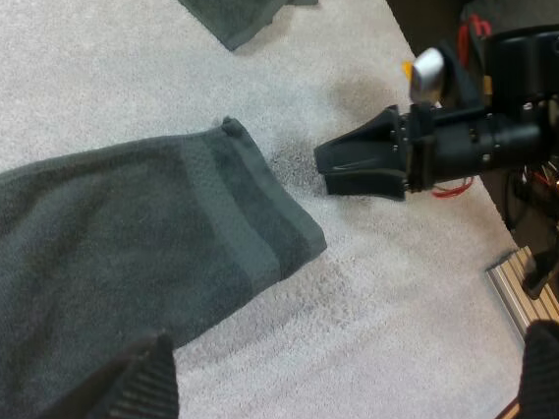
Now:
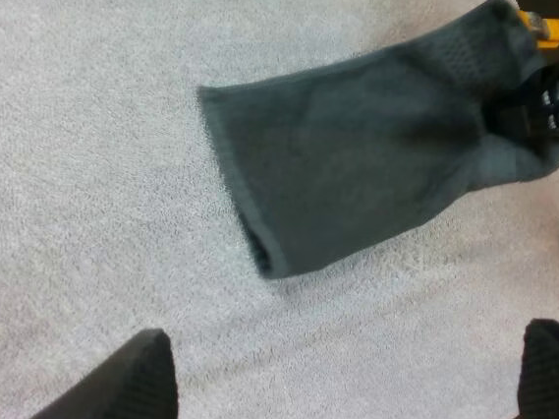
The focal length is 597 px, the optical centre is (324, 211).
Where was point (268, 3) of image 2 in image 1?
[172, 79]
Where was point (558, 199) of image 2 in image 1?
[474, 234]
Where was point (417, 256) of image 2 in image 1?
[346, 308]
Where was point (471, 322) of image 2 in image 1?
[405, 365]
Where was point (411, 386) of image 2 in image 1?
out of view
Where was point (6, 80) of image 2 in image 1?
out of view
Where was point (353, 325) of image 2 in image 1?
[288, 386]
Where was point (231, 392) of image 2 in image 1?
out of view
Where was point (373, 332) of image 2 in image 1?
[310, 391]
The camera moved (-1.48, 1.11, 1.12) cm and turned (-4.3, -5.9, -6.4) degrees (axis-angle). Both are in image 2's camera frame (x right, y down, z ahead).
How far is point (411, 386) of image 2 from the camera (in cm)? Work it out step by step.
Match in image 1: out of view, so can't triangulate
Depth ≈ 47.7 cm
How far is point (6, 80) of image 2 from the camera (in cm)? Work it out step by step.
Match in image 1: out of view, so can't triangulate
Depth ≈ 37.5 cm
